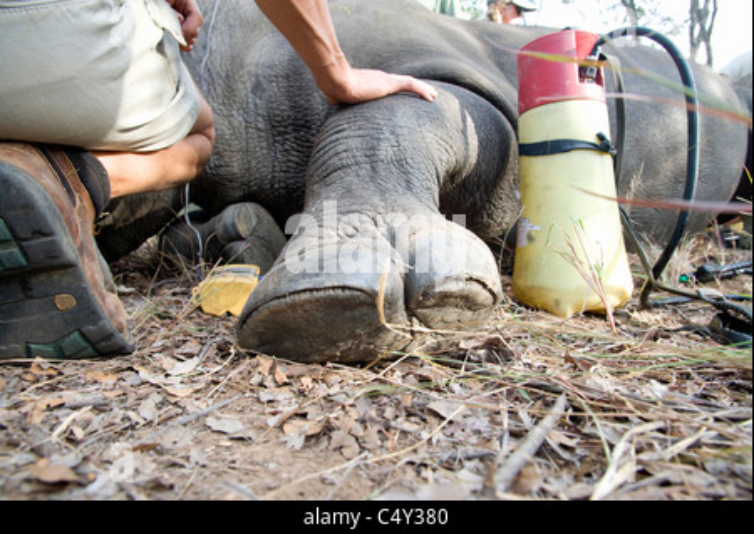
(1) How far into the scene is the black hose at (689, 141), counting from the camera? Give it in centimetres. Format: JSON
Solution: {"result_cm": 89.4}
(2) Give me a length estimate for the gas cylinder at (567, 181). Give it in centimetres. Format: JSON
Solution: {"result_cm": 39.6}
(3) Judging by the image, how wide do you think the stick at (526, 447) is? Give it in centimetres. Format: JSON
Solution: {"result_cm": 1.1}
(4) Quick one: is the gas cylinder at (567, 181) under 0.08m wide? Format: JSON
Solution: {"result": false}
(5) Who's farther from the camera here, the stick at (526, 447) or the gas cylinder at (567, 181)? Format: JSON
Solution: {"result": "gas cylinder"}
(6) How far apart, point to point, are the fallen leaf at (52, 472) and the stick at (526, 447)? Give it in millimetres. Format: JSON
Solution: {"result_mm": 344}
